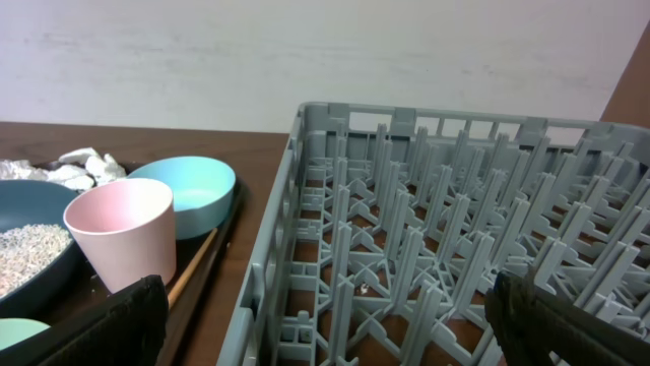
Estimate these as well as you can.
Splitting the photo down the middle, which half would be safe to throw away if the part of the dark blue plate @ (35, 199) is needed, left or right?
right
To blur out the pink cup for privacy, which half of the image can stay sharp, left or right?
right
